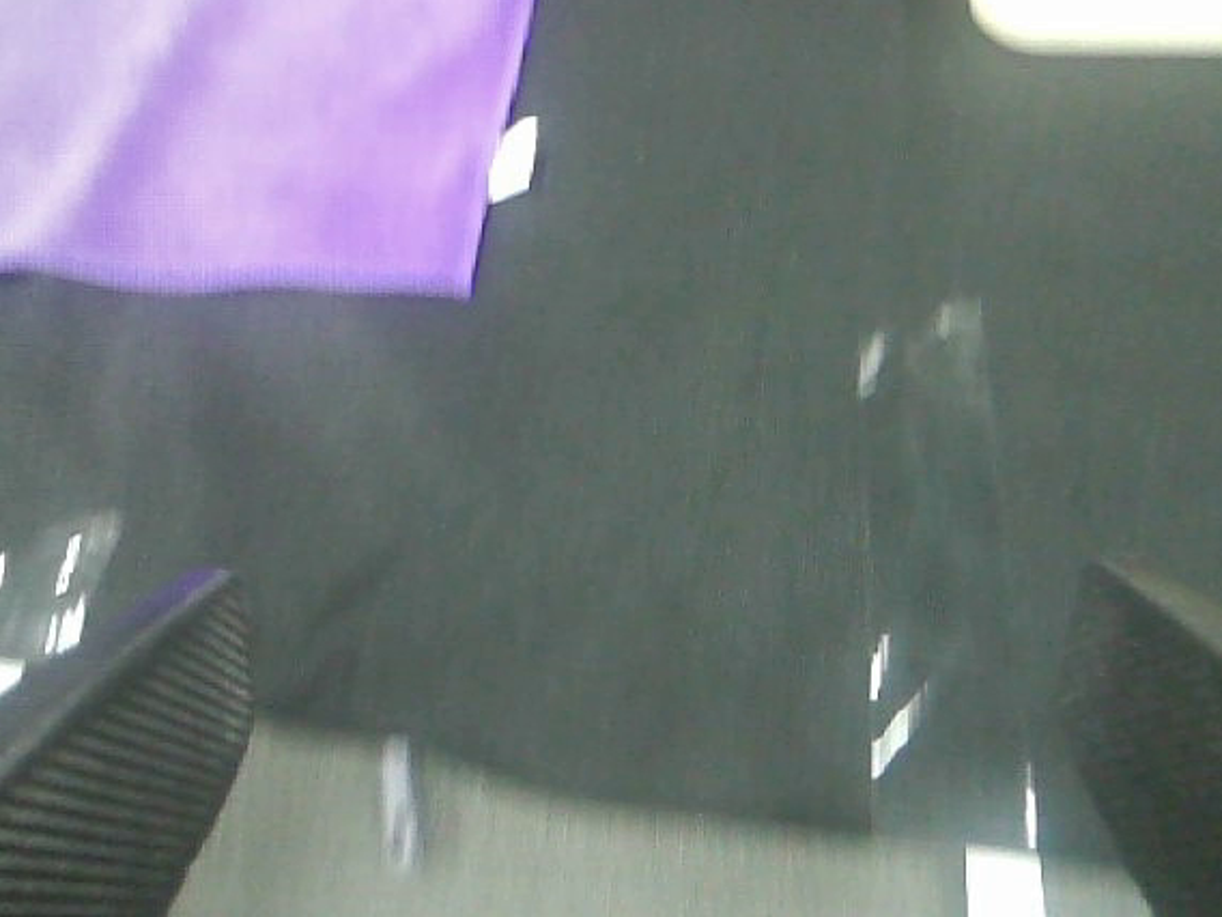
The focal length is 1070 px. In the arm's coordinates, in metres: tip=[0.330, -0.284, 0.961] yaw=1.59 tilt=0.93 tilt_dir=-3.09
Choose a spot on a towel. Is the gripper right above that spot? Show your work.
Towel: at (242, 80)
Spot straight below the gripper: (663, 889)
Offset right in the picture ≈ -0.180 m
Offset up in the picture ≈ 0.322 m
Picture right, in the arm's axes = (cos(yaw), sin(yaw)) = (cos(1.59), sin(1.59)) = (-0.019, 1.000)
Picture up, in the arm's axes = (-sin(yaw), cos(yaw)) = (-1.000, -0.019)
Move = offset right × picture right + offset up × picture up = -0.180 × (-0.019, 1.000) + 0.322 × (-1.000, -0.019) = (-0.319, -0.186) m
Goal = tip + move = (0.330, -0.284) + (-0.319, -0.186) = (0.011, -0.470) m
Length of the move = √((-0.319)² + (-0.186)²) = 0.369 m
Lined up (within 0.02 m)? 0.369 ≥ 0.02, so no
